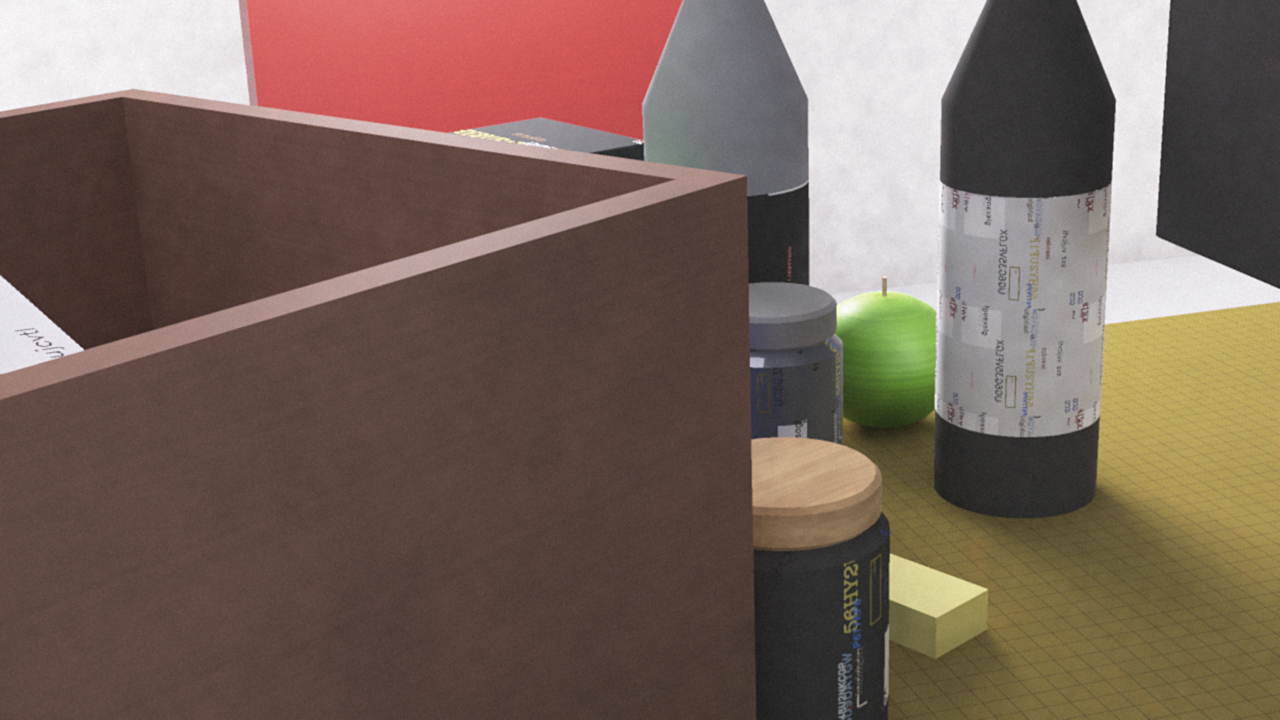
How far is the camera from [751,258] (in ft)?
2.496

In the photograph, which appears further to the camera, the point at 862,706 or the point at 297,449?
the point at 862,706

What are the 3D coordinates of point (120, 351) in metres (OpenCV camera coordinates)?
(-0.102, -0.002, 0.334)

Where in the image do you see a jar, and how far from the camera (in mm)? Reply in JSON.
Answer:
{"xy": [819, 582], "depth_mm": 539}

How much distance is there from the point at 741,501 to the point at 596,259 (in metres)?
0.103

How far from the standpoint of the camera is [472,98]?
201.7 cm

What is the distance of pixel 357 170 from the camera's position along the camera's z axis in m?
0.556

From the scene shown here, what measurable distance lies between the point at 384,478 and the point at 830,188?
9.825ft

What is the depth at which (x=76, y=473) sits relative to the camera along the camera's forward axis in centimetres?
32.4

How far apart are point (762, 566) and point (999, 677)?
14.9cm

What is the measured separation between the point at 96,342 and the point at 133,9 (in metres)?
2.449

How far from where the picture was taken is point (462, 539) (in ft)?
1.336

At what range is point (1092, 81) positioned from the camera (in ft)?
2.379

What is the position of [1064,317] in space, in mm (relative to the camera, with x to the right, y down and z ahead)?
(187, -19, 746)

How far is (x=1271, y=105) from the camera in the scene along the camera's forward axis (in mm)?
653

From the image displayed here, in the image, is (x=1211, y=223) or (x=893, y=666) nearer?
(x=893, y=666)

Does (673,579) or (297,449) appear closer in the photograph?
(297,449)

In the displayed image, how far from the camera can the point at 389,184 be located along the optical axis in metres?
0.547
